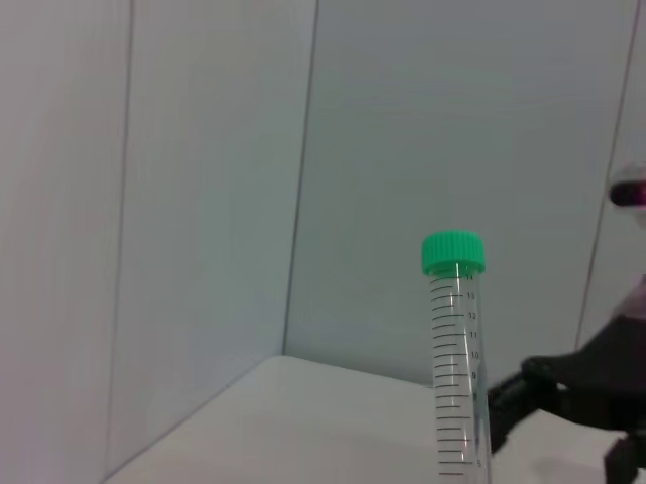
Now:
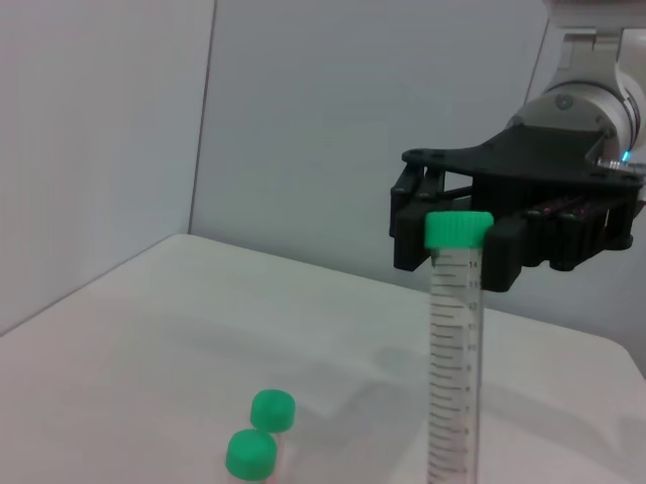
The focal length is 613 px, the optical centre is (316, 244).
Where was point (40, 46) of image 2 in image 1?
[165, 210]
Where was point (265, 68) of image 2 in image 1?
[347, 200]
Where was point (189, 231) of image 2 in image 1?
[283, 352]
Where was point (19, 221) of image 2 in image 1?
[145, 358]
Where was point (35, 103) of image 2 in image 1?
[160, 256]
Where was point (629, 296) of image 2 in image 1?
out of view
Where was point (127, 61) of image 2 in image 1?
[231, 210]
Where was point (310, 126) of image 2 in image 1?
[391, 249]
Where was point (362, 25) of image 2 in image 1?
[434, 157]
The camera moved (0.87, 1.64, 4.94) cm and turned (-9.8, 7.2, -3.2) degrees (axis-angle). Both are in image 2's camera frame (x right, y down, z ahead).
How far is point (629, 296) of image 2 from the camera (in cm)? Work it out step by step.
In image 1: out of view, so can't triangulate
Depth by eye ~ 76.4 cm
